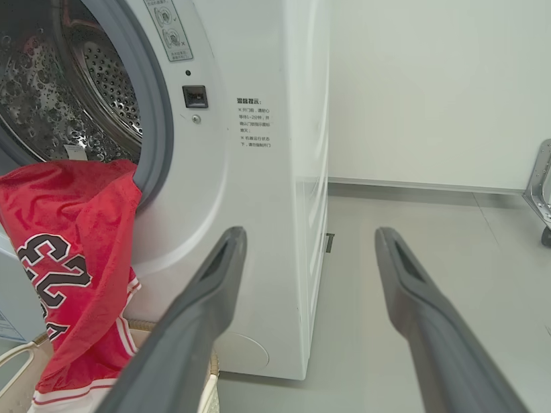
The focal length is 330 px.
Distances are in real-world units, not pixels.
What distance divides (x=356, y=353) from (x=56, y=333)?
0.467m

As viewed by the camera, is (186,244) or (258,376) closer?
(186,244)

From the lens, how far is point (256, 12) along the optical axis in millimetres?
267

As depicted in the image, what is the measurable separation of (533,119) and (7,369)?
126.8 centimetres

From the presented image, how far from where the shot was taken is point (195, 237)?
39.4 centimetres

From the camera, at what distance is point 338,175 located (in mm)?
1008

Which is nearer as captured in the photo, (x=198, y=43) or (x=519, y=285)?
(x=198, y=43)

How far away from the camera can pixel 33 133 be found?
56.7 cm

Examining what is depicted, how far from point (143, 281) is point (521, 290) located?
75.3cm

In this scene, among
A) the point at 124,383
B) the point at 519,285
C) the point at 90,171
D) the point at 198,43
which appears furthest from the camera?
the point at 519,285

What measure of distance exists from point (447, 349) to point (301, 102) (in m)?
0.287

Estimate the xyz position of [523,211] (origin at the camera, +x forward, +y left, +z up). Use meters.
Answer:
(0.927, -0.743, -0.013)

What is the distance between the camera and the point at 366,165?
96.9 centimetres

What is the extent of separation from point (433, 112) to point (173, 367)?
36.89 inches

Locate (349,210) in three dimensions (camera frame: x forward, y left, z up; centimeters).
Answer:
(101.0, -22.9, -1.3)

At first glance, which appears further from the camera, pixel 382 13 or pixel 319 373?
pixel 382 13

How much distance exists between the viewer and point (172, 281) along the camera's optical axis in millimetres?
429

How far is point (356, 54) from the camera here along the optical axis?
82.8 cm

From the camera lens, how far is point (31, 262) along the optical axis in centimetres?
40.2

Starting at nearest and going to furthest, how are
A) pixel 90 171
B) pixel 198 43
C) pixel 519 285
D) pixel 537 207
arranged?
1. pixel 198 43
2. pixel 90 171
3. pixel 519 285
4. pixel 537 207

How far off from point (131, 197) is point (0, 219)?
206mm

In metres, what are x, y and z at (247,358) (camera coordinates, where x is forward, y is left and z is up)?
(0.498, 0.044, -0.237)

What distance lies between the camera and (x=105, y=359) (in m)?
0.475
